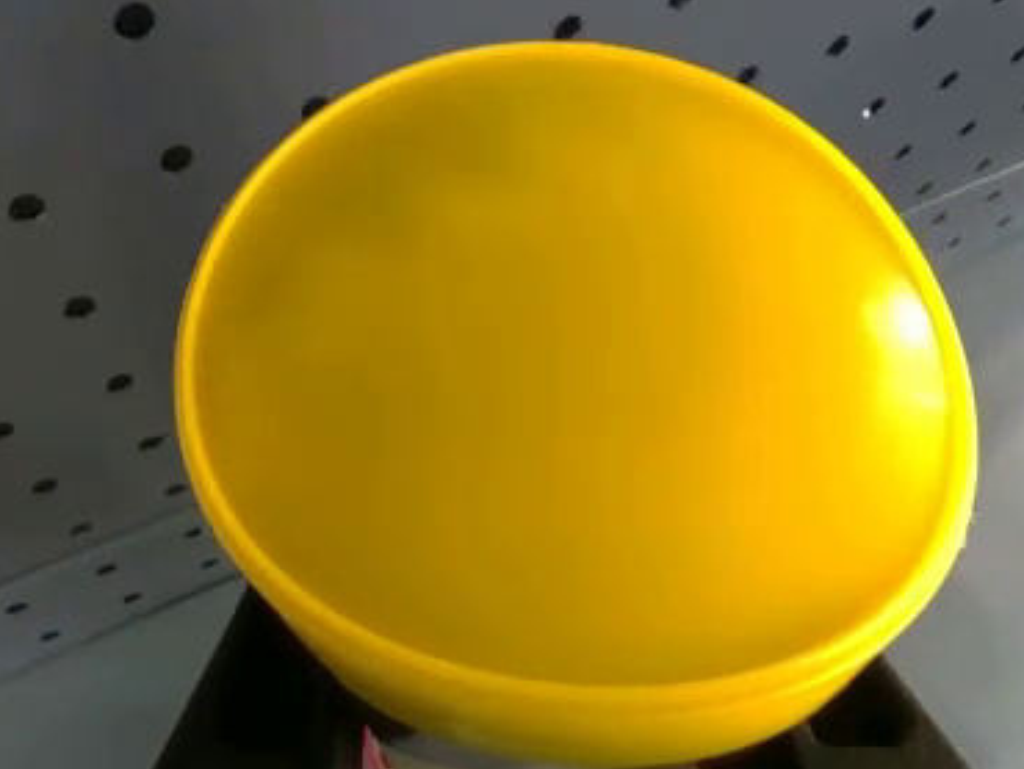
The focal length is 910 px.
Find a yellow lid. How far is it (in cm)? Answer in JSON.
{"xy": [577, 396], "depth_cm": 7.3}
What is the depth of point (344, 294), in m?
0.08
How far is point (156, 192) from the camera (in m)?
0.17
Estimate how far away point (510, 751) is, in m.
0.07
